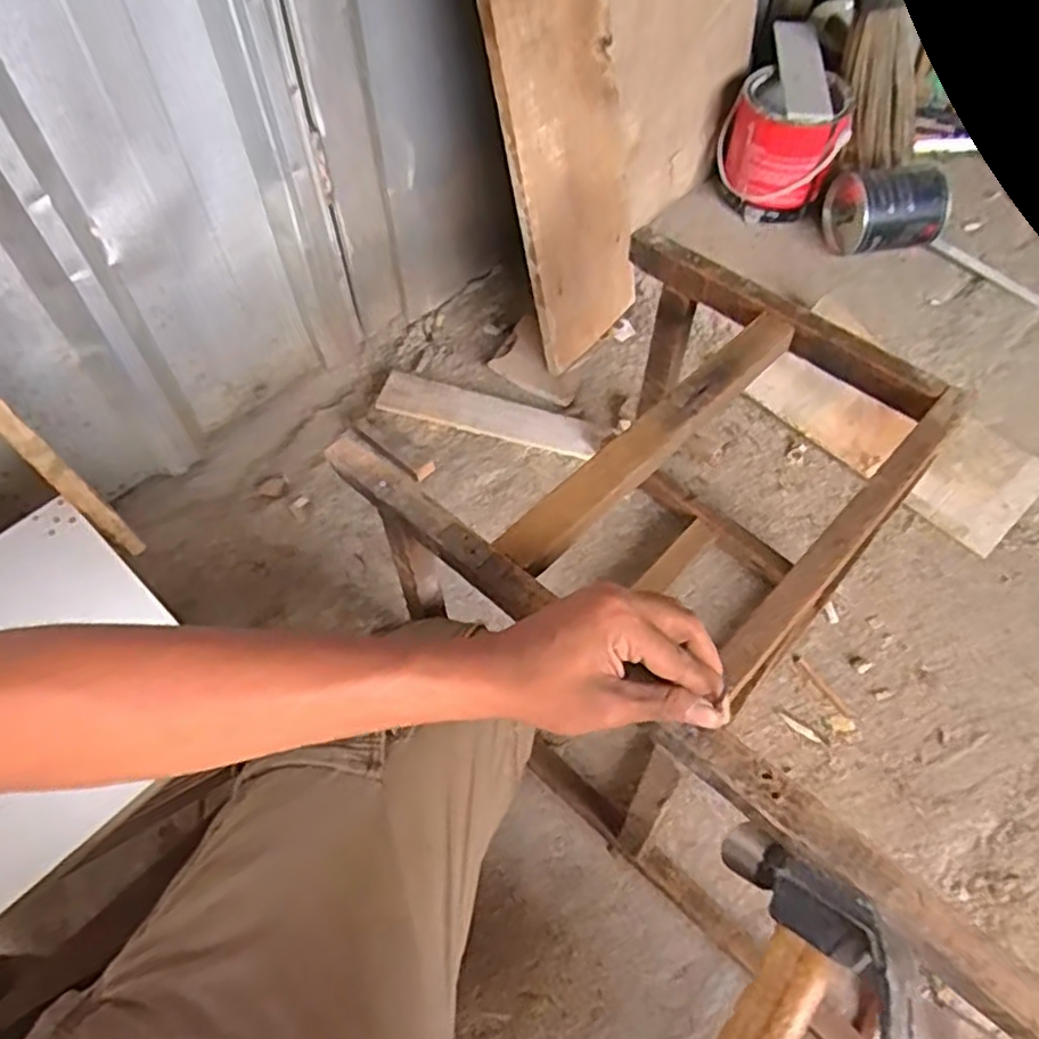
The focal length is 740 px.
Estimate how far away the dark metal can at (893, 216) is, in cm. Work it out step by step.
Edge pixels: (820, 215), (951, 203)
True size ≈ 18.7 cm
Size in pixels = √((951 − 820)² + (215 − 203)²) = 132 px
Depth = focal length × true size / size in pixels = 740 × 18.7 / 132 = 104.8 cm
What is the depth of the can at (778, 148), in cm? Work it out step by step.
Edge pixels: (774, 65), (774, 223)
True size ≈ 23.0 cm
Size in pixels = 223 − 65 = 158 px
Depth = focal length × true size / size in pixels = 740 × 23.0 / 158 = 107.7 cm
